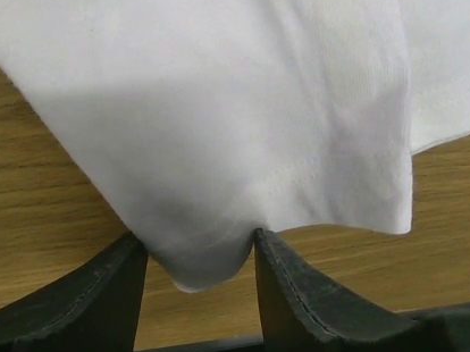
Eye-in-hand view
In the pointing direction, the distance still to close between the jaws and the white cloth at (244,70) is 1.7 centimeters.
